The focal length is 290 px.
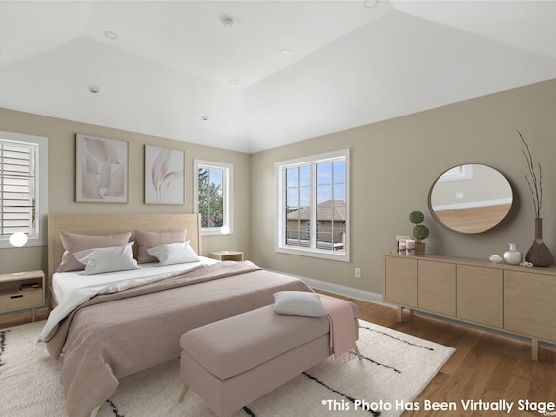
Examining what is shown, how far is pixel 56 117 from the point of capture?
3.53 metres

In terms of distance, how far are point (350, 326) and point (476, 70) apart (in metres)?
2.72

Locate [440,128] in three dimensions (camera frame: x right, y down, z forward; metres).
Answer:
(1.83, -0.90, 3.40)

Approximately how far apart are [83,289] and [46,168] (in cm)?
205

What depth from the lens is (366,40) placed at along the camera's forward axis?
3.02m

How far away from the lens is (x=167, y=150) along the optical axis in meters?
4.49

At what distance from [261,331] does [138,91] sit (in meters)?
3.39

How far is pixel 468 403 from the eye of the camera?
1.90m

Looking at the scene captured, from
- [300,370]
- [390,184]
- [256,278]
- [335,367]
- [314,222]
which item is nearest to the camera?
[300,370]

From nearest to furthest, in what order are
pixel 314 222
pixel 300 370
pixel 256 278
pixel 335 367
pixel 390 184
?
1. pixel 300 370
2. pixel 335 367
3. pixel 256 278
4. pixel 390 184
5. pixel 314 222

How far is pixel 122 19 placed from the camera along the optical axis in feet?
8.67

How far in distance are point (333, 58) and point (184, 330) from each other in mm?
3128

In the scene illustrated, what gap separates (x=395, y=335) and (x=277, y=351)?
1665mm

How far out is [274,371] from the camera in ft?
5.73

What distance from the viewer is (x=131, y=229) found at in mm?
4052

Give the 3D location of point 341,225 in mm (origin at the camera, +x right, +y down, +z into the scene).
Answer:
(940, 257, 4429)

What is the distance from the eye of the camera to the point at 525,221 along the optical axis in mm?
2885

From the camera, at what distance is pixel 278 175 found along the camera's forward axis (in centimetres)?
519

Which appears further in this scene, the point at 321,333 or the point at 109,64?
the point at 109,64

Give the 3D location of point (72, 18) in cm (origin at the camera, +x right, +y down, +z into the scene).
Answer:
(-181, -168, 251)

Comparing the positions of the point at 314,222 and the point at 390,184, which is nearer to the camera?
the point at 390,184

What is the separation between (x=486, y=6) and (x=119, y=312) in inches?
138

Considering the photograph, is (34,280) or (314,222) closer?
(34,280)
